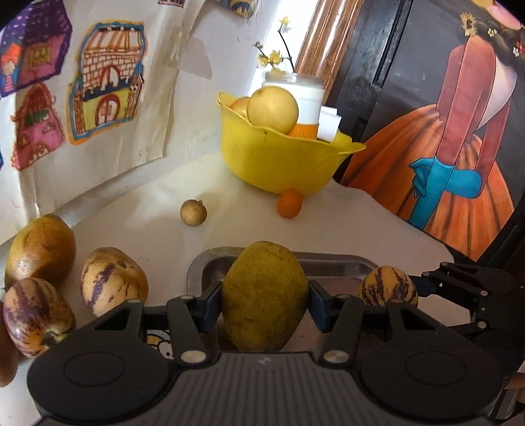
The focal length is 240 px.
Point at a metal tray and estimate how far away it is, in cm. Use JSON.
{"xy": [340, 272], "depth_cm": 23.9}
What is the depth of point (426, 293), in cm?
17.3
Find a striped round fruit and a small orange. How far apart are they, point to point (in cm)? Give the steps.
Striped round fruit: pixel (387, 283), depth ≈ 17.5 cm
Small orange: pixel (290, 200), depth ≈ 28.7 cm
Difference in the image plane ≈ 10.3 cm
Depth difference = 28.7 - 17.5 = 11.2 cm
Straight-line distance = √(difference in the image plane² + depth difference²) = √(10.3² + 11.2²) = 15.2 cm
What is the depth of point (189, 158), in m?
0.333
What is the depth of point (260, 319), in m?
0.115
